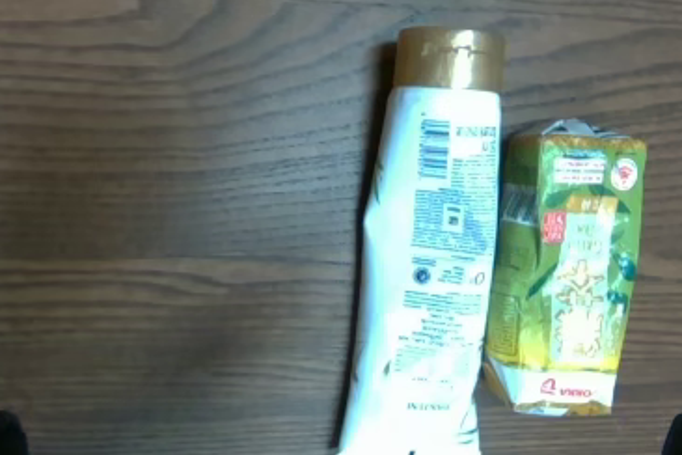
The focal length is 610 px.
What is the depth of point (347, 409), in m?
0.290
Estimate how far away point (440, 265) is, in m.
0.271
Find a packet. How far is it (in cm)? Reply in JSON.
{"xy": [565, 271], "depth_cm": 25.9}
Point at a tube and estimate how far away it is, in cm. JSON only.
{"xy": [409, 433], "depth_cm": 28.6}
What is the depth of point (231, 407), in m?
0.293
